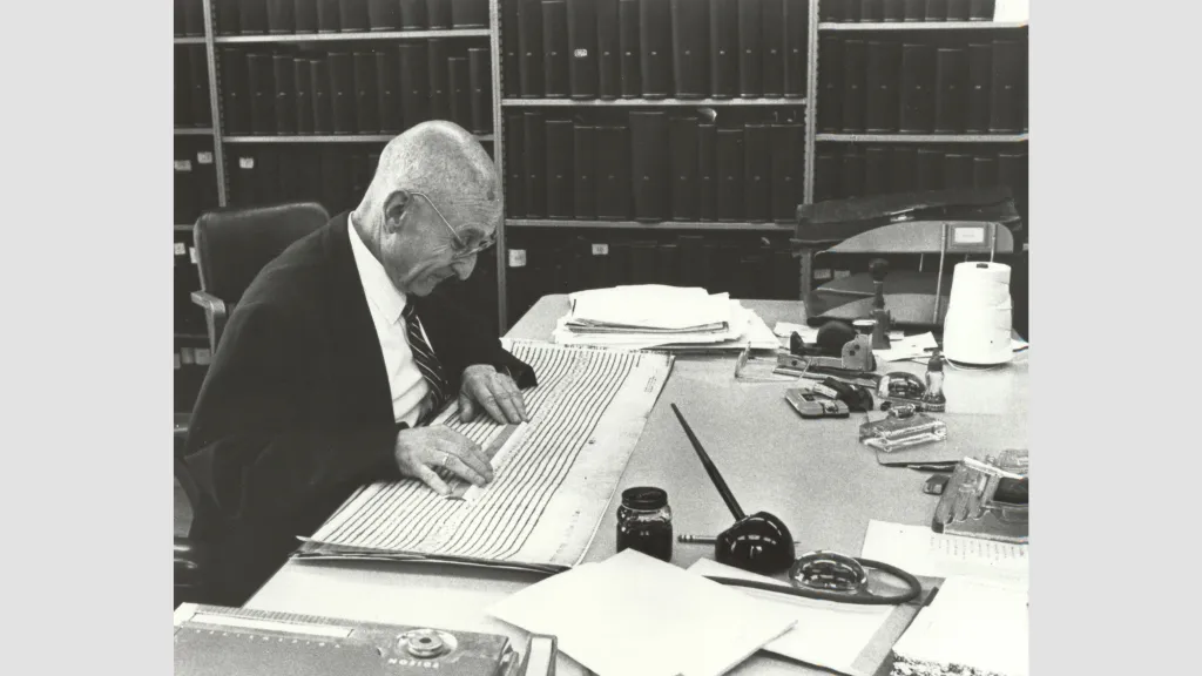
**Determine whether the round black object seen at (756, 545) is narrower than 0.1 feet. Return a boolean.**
false

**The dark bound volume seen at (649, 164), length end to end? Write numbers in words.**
one foot

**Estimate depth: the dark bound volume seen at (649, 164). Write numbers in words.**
fourteen feet

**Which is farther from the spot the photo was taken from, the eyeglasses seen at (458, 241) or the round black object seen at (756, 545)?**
the eyeglasses

